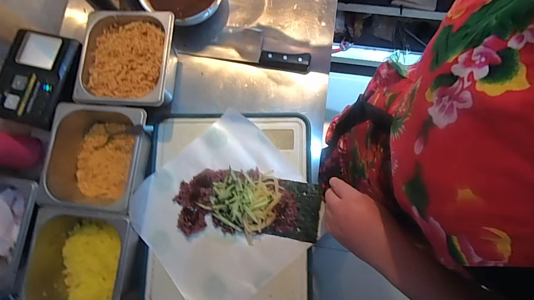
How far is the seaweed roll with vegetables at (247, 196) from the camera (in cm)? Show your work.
Edges: (173, 200), (320, 207)
Real span ≈ 26.3 cm
Span in pixels = √((320 - 173)² + (207 - 200)²) = 147 px
Focal length ≈ 280 px
Depth = focal length × real span / span in pixels = 280 × 26.3 / 147 = 50.1 cm
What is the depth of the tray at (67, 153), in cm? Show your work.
Edges: (101, 105), (89, 209)
Real span ≈ 18.7 cm
Span in pixels = √((101 - 89)² + (209 - 105)²) = 105 px
Depth = focal length × real span / span in pixels = 280 × 18.7 / 105 = 49.9 cm
